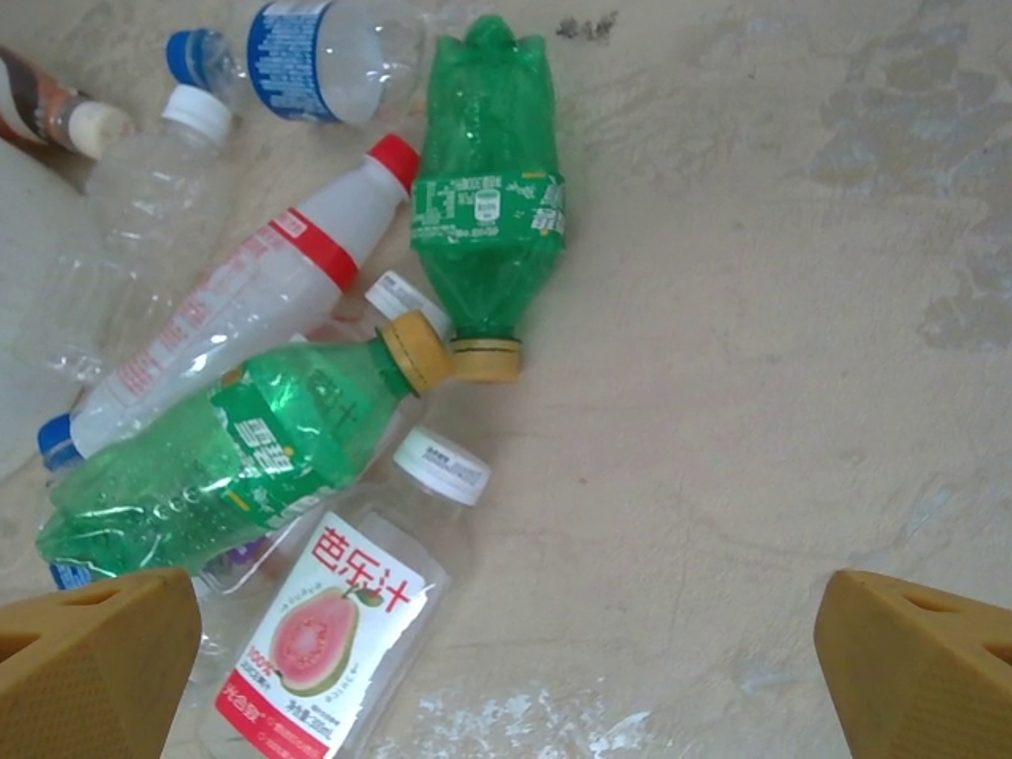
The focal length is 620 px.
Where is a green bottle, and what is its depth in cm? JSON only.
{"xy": [490, 212], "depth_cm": 27.0}
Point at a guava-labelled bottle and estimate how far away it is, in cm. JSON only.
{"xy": [332, 649], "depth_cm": 24.2}
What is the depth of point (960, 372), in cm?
24.5
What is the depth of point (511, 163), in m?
0.271
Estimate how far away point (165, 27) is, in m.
0.398
